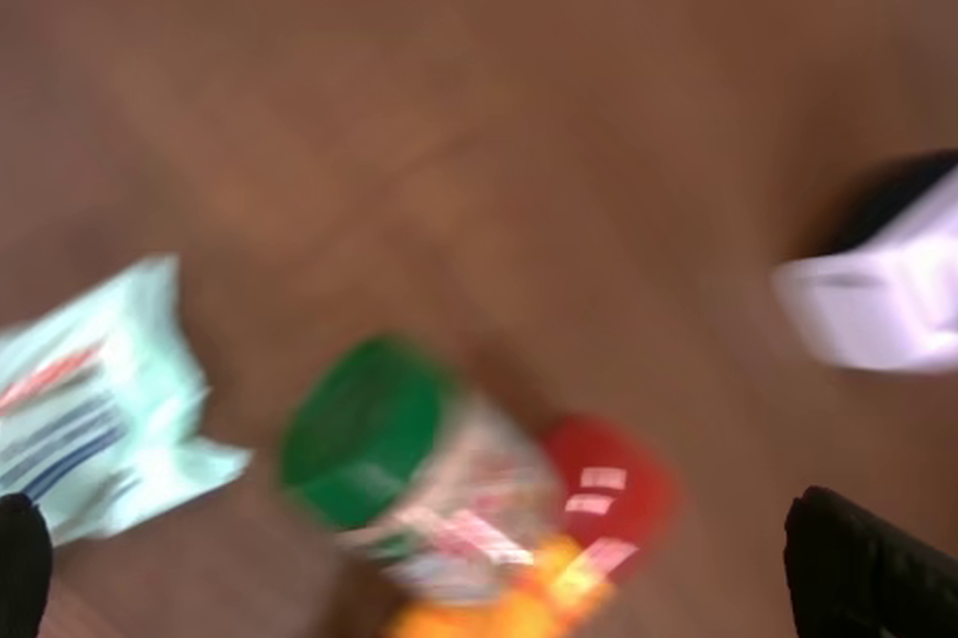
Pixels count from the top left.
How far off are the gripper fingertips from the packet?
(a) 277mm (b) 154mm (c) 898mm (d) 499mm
b
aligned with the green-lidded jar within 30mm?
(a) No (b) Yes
a
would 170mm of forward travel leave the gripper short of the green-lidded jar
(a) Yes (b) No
b
